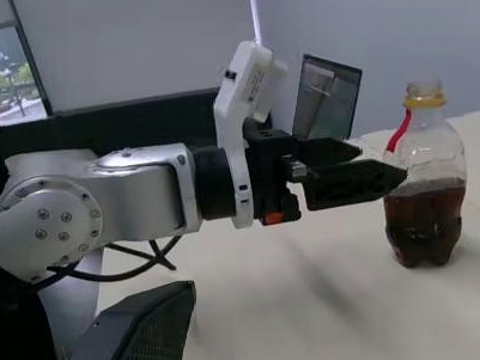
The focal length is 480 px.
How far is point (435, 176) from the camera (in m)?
0.36
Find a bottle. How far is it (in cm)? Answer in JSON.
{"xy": [424, 224], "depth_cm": 37.7}
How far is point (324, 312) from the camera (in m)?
0.36
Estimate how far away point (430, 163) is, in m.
0.35
